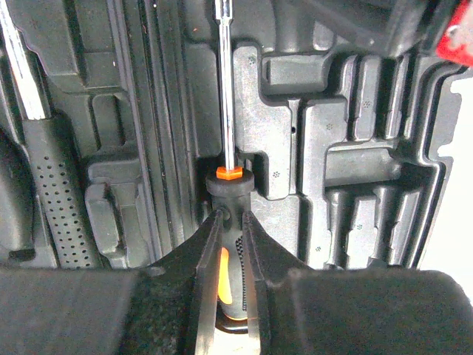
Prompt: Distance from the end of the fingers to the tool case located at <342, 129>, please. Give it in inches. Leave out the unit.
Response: 3

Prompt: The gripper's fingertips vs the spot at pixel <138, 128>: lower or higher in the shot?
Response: lower

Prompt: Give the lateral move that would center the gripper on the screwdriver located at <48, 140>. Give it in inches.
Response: left: 3

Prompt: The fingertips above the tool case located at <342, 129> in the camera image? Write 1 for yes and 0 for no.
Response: 0

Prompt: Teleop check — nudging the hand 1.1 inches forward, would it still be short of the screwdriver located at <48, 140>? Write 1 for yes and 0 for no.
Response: 0

